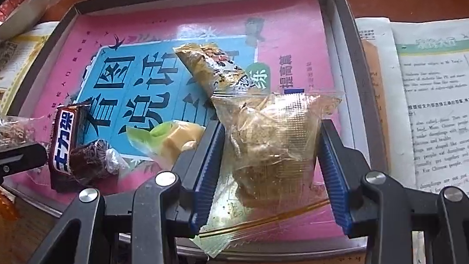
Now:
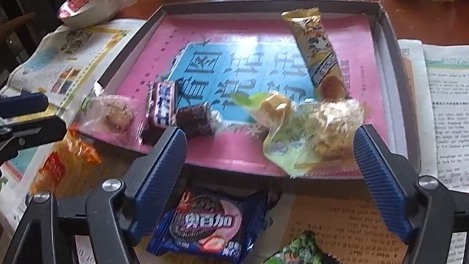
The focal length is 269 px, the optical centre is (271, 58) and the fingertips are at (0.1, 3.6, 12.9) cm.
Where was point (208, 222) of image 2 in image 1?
out of view
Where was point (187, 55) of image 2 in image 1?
[98, 64]
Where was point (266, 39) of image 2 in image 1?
[186, 33]
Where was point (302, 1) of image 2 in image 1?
out of view
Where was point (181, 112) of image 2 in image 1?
[74, 154]
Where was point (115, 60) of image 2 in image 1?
[24, 82]
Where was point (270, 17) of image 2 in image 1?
[192, 2]
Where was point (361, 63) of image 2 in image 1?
[308, 58]
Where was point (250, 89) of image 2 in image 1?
[163, 109]
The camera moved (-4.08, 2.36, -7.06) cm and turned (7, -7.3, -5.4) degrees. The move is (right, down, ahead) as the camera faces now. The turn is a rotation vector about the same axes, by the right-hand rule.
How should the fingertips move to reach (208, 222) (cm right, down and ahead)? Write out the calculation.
In image 1: out of view, so can't triangulate
Depth by eye ≈ 15.1 cm
Right of the camera ≈ -4.2 cm
Down from the camera ≈ 10.9 cm
From the fingertips = (right, down, depth) - fingertips = (-4.2, 10.9, 15.1) - (0.1, 3.6, 12.9) = (-4.3, 7.3, 2.2) cm
Would the fingertips close on that exact spot? no
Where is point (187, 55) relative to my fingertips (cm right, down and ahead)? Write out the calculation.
In image 1: (98, 64)
Lens distortion: too large to triangulate
Depth by eye ≈ 31.6 cm
Right of the camera ≈ -10.2 cm
Down from the camera ≈ -0.3 cm
From the fingertips = (right, down, depth) - fingertips = (-10.2, -0.3, 31.6) - (0.1, 3.6, 12.9) = (-10.3, -3.9, 18.7) cm
Would the fingertips close on that exact spot? no
